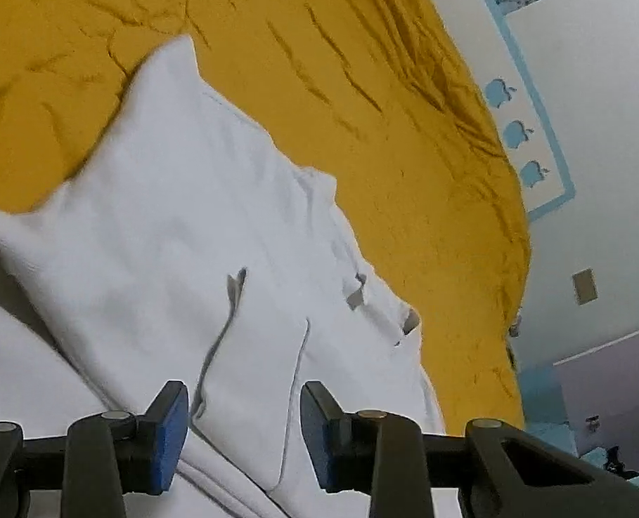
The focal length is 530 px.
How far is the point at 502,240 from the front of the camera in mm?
1662

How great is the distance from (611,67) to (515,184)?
0.677m

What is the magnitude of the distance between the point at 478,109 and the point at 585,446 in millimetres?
1460

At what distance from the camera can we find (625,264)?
2.049 metres

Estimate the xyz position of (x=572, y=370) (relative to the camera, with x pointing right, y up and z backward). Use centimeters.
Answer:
(101.5, -42.4, -190.8)

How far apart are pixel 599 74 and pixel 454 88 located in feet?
2.553

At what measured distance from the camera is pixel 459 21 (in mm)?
1838

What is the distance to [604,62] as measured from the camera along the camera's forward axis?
1.796 metres

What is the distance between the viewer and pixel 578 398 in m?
1.932

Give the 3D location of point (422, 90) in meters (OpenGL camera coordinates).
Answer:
(0.318, 0.506, -1.528)

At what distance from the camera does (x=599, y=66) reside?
5.934ft

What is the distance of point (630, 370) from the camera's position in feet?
6.022

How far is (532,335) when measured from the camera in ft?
7.421

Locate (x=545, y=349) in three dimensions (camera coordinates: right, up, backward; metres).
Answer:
(1.053, -0.401, -2.279)

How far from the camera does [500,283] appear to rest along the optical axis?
1.579 m
